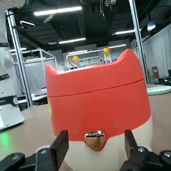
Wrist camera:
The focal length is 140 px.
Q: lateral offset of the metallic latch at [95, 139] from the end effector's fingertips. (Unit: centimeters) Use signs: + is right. -0.3
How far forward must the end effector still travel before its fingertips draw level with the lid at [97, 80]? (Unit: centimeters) 2.2
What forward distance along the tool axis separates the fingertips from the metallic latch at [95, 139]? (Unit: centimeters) 1.2
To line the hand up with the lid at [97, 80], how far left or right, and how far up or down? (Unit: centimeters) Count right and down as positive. [-0.1, -5.9]
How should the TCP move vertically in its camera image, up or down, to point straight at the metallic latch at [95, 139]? down
